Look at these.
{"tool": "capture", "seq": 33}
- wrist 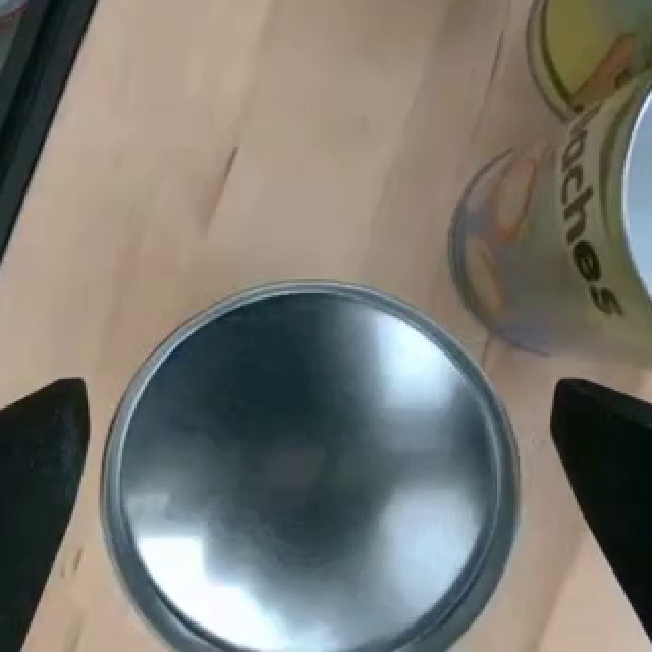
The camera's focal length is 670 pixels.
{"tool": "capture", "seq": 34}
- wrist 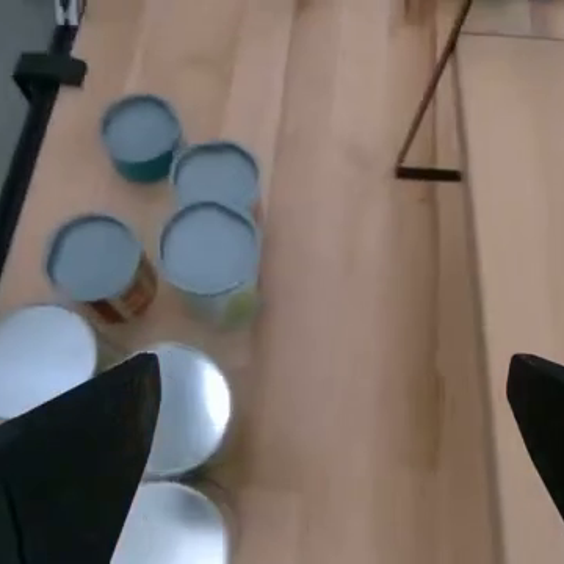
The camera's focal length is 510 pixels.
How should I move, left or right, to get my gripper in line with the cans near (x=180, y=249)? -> From what I can see, left.
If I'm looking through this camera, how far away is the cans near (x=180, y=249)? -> 315 mm, roughly.
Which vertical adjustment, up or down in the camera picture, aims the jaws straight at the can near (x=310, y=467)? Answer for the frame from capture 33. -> The answer is down.
